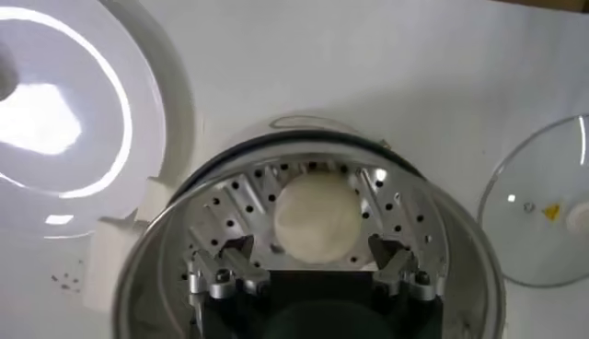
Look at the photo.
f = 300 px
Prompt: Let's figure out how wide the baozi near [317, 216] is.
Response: Around 7.0 centimeters.

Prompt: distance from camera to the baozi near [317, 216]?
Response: Around 23.0 centimeters.

